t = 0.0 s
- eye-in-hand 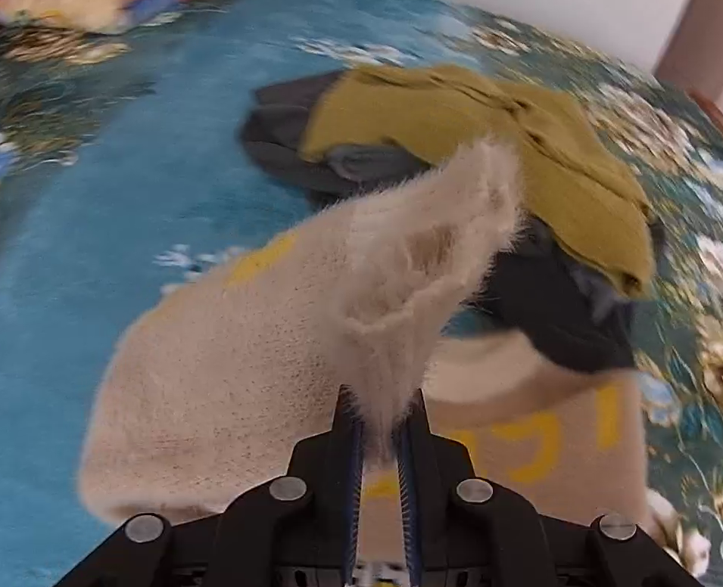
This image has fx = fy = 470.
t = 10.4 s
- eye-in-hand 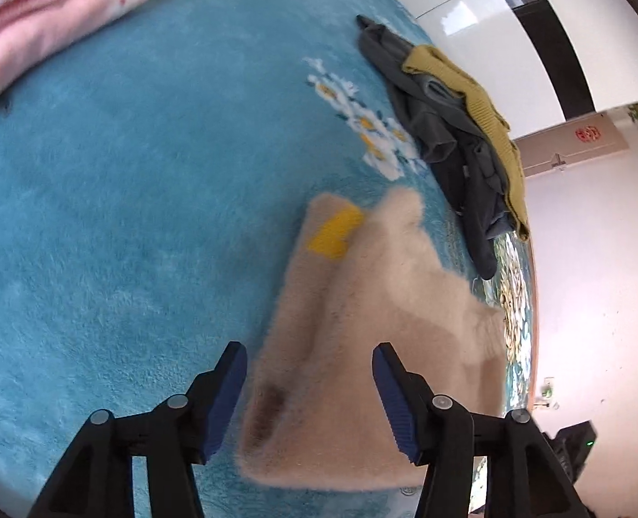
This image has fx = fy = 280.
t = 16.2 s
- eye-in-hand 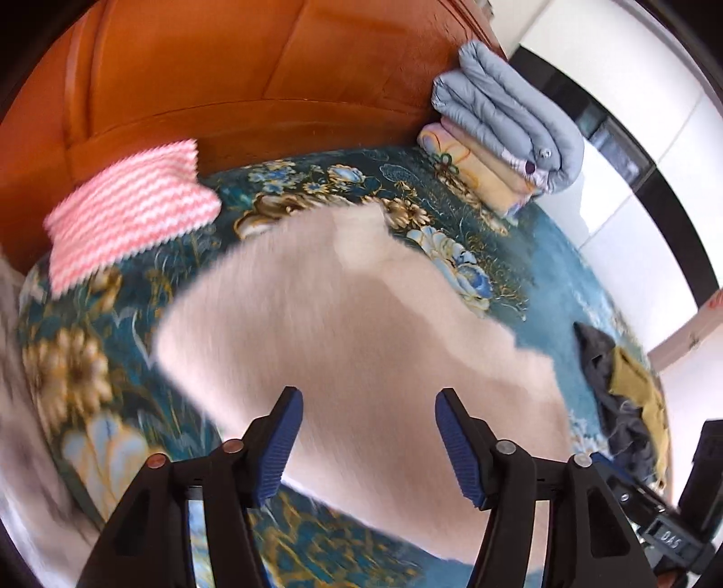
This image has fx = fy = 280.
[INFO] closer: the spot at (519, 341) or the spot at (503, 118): The spot at (519, 341)
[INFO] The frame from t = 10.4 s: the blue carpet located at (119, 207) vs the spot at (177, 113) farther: The spot at (177, 113)
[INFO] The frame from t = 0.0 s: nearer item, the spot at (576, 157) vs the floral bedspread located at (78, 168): The spot at (576, 157)
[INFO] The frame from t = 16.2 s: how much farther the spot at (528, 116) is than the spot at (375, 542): 31.3 cm
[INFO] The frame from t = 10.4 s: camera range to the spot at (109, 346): 10.9 cm
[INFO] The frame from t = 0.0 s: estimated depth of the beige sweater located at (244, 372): 13.6 cm
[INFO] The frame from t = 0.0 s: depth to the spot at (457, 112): 41.5 cm
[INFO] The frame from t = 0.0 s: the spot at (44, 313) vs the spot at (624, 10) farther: The spot at (624, 10)
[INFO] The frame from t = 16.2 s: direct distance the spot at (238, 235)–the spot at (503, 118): 72.5 cm
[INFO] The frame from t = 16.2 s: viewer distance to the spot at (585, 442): 37.2 cm
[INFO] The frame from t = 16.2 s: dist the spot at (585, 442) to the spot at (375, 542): 46.7 cm
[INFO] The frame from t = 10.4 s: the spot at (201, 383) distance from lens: 7.9 cm
